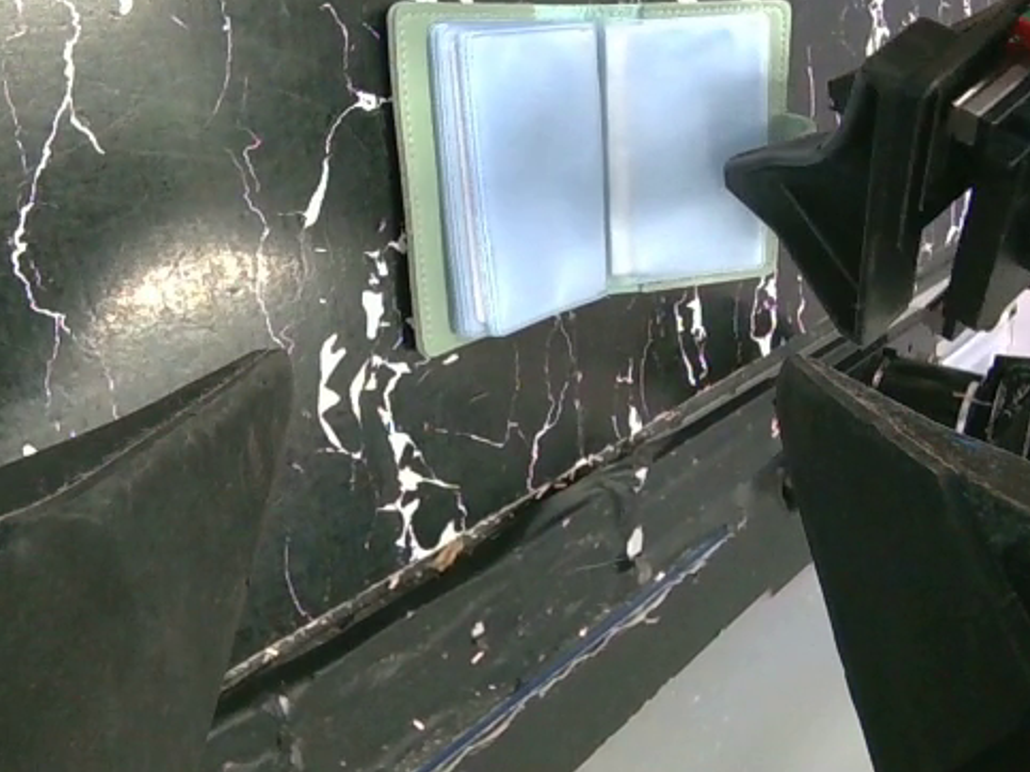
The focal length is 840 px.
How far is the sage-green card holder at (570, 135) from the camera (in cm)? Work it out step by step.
True size ≈ 10.2 cm
Opposite edges: (591, 6), (617, 293)
Apparent size = sqrt((617 - 591)^2 + (293 - 6)^2) = 288 px
Depth = focal length * true size / apparent size = 840 * 10.2 / 288 = 29.8 cm
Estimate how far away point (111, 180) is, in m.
0.19
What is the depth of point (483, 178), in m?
0.26
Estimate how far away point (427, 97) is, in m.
0.24
